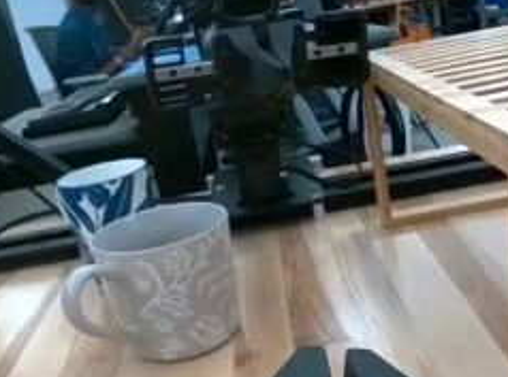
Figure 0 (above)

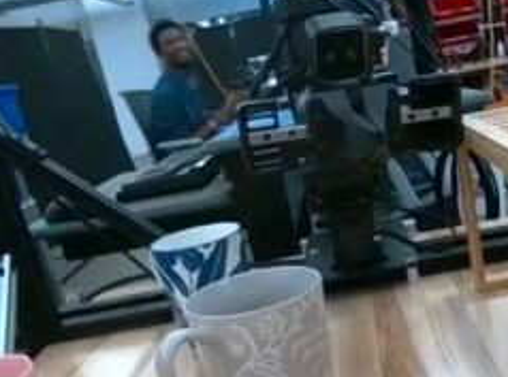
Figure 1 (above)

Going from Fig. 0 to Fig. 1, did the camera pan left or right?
left

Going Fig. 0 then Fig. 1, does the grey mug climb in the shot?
no

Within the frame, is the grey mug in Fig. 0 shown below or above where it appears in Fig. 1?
above

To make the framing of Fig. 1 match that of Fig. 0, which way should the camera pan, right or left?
right

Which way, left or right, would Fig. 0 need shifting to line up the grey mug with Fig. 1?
right

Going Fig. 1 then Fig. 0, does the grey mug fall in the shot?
no

